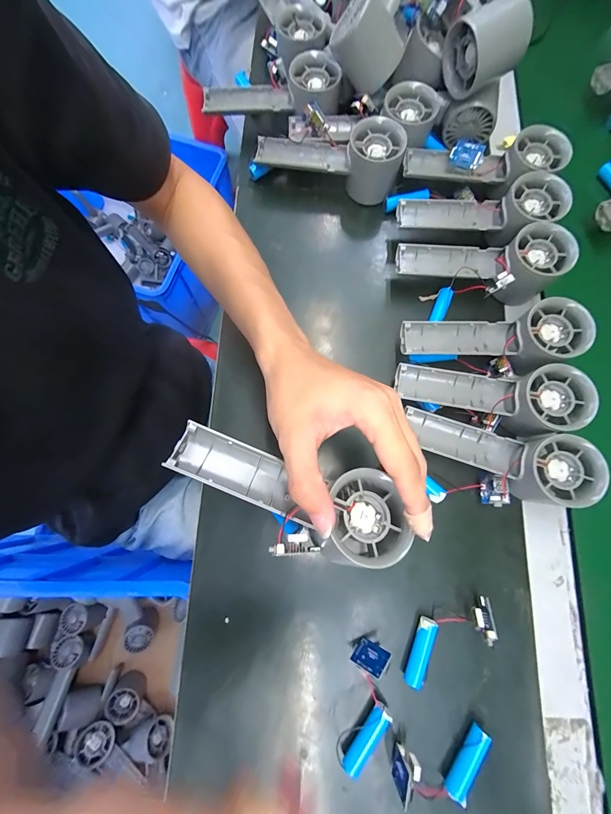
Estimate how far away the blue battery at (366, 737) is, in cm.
25.6
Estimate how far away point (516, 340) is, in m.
0.287
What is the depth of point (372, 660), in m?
0.256
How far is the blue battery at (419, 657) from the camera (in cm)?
27.1
